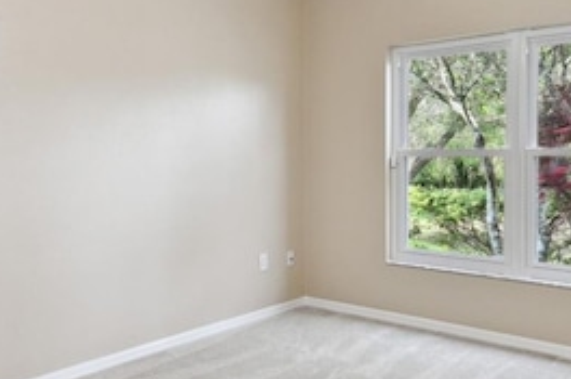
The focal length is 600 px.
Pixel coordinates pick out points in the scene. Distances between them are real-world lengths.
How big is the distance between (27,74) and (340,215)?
2404 mm

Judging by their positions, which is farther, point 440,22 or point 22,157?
point 440,22

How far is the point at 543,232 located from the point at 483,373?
959 millimetres

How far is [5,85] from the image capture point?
9.51 feet

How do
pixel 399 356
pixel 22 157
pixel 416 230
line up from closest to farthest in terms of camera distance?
1. pixel 22 157
2. pixel 399 356
3. pixel 416 230

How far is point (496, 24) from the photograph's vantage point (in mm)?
3646

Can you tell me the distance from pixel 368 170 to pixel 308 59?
1001mm

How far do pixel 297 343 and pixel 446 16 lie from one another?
230 centimetres

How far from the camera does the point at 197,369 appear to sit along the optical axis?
3.37 metres

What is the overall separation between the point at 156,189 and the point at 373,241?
63.4 inches

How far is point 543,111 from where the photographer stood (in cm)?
360

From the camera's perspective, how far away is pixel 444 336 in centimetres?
391

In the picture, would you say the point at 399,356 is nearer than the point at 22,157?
No

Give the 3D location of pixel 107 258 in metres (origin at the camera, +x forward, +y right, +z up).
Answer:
(3.39, -0.98, -0.37)

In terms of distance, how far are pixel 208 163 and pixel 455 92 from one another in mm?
1715

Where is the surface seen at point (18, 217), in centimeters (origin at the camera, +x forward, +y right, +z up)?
(300, -131, -13)

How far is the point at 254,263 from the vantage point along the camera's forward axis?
429 centimetres

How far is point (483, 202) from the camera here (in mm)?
3895

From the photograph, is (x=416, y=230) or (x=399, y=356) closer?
(x=399, y=356)

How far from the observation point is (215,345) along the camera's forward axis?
3.76m

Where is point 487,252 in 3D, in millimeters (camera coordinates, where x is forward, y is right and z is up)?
(3881, 1303, -387)

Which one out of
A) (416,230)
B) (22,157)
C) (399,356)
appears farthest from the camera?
(416,230)

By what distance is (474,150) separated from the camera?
3.90m
